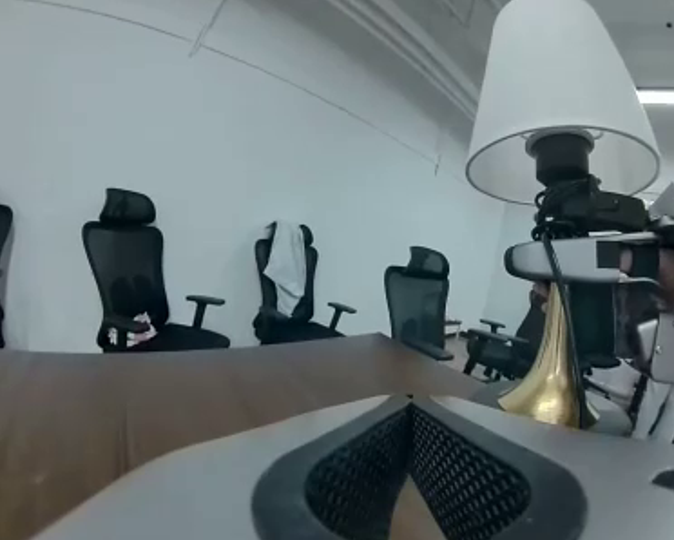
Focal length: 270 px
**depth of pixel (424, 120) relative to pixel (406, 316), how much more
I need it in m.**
1.1 meters.

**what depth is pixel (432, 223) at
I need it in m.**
2.8 meters.

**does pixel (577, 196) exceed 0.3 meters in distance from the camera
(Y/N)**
N.

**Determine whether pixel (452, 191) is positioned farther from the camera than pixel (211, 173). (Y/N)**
Y.

